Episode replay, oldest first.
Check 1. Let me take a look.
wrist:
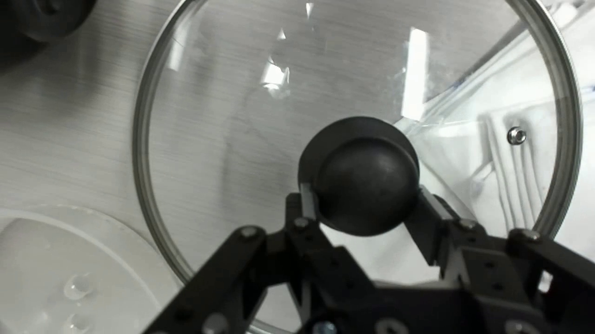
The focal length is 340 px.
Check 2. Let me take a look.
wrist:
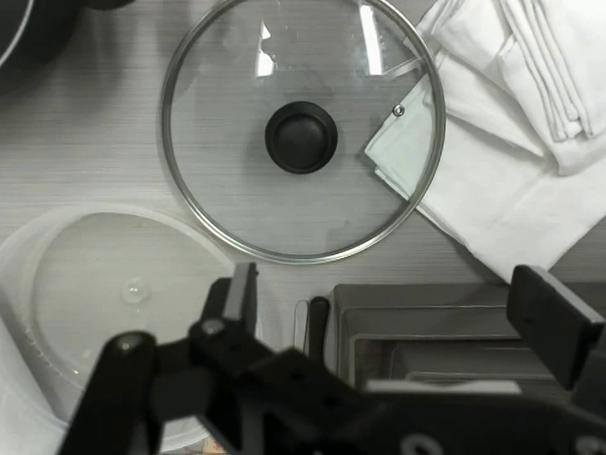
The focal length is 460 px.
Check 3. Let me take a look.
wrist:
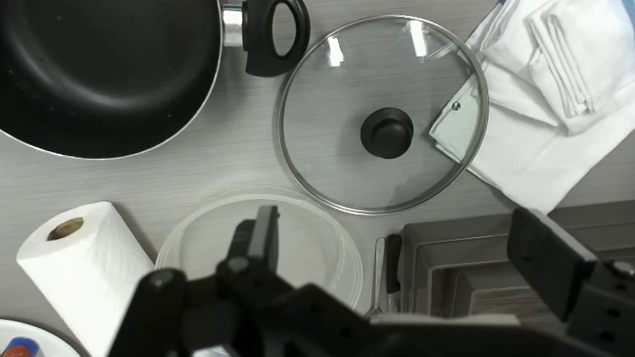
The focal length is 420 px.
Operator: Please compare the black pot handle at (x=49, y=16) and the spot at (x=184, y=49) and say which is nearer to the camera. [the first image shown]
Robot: Of the black pot handle at (x=49, y=16) and the spot at (x=184, y=49), the shallower in depth is the black pot handle at (x=49, y=16).
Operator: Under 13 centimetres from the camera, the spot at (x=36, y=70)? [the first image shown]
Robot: no
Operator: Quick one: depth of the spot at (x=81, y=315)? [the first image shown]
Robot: The depth of the spot at (x=81, y=315) is 36.1 centimetres.
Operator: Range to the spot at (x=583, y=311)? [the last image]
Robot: The spot at (x=583, y=311) lies at roughly 9.4 centimetres from the camera.
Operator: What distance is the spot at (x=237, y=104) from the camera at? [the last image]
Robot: Measured from the camera, the spot at (x=237, y=104) is 48.5 centimetres away.
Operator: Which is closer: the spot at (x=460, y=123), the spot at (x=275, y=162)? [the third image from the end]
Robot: Of the spot at (x=460, y=123) and the spot at (x=275, y=162), nearest the camera position is the spot at (x=460, y=123).
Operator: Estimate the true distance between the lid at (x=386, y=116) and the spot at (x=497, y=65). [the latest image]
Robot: The actual distance between the lid at (x=386, y=116) and the spot at (x=497, y=65) is close to 14.0 centimetres.
